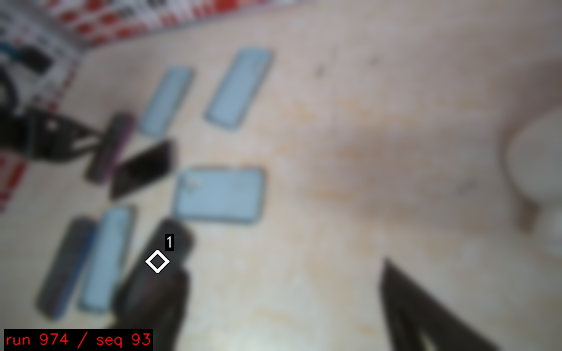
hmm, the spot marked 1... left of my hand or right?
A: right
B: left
B: left
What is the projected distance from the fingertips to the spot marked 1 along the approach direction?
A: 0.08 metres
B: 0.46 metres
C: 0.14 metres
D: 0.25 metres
C: 0.14 metres
